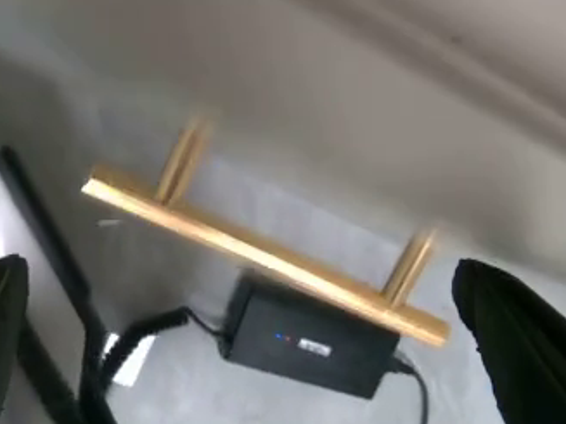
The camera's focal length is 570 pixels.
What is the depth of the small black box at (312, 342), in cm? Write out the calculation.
True size ~ 24.1 cm
Endpoints: (227, 313), (388, 369)
Size in the image = sqrt((388 - 227)**2 + (369 - 313)**2) = 170 px
Distance = focal length * true size / size in the image = 570 * 24.1 / 170 = 80.8 cm
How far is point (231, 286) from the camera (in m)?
0.732
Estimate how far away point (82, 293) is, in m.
0.459
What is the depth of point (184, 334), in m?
0.761
